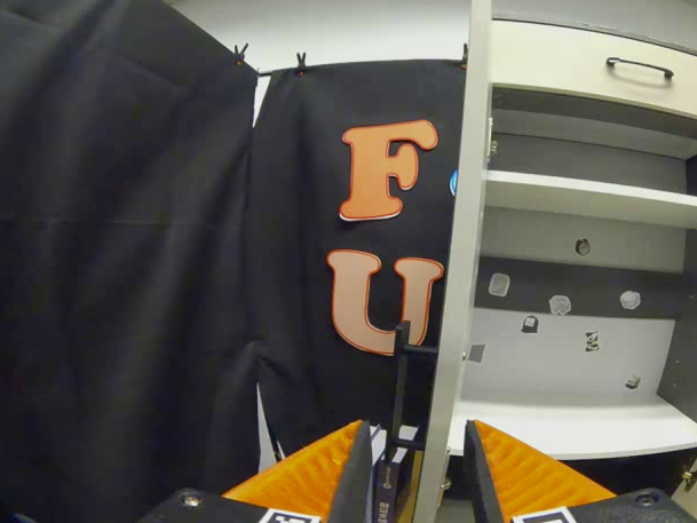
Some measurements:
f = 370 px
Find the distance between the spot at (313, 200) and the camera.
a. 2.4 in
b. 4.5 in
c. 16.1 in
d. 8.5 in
c
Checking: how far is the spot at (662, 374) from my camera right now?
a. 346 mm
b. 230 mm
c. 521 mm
b
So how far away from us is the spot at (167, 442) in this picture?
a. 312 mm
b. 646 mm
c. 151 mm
a
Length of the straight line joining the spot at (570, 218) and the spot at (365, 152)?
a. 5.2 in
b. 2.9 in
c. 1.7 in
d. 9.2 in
d
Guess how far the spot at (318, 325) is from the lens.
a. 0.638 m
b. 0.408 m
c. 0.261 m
b
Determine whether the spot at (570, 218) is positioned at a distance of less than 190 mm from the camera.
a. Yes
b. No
b
